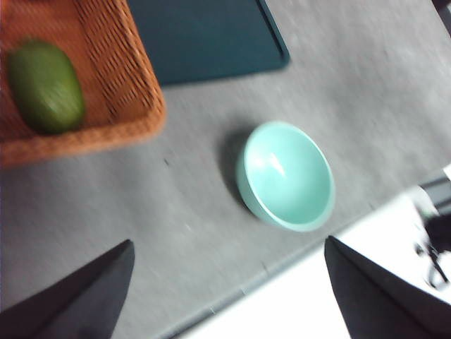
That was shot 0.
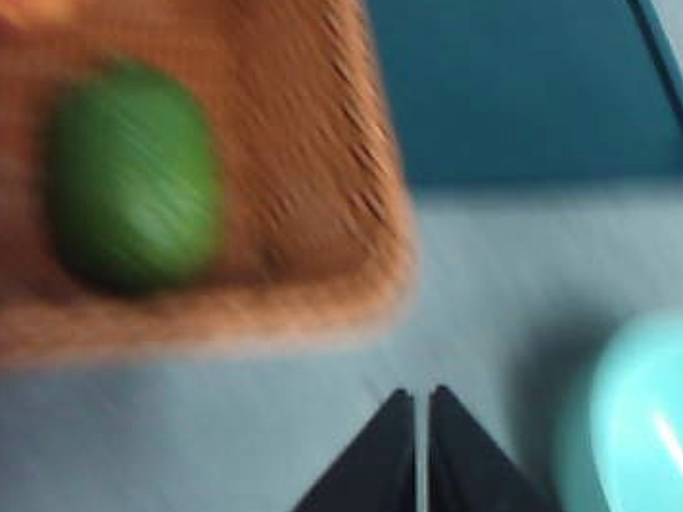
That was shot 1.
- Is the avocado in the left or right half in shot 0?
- left
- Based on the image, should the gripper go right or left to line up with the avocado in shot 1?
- left
